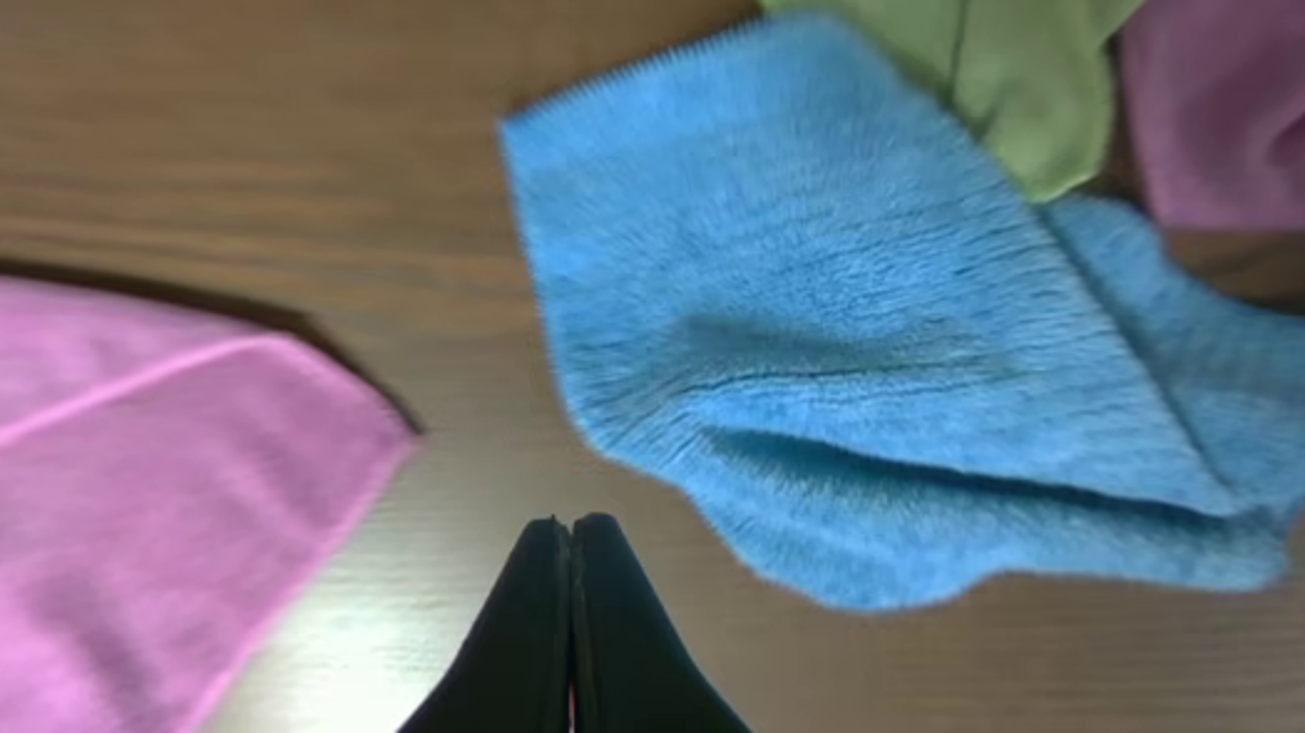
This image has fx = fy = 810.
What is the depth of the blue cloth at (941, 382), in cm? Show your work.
Actual size ≈ 29.8 cm
Endpoints: (505, 123), (1272, 579)
Apparent size = √((1272 − 505)² + (579 − 123)²) = 892 px
Depth = focal length × actual size ÷ apparent size = 810 × 29.8 ÷ 892 = 27.1 cm
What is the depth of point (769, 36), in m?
0.28
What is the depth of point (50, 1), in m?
0.31
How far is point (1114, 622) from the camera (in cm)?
28.4
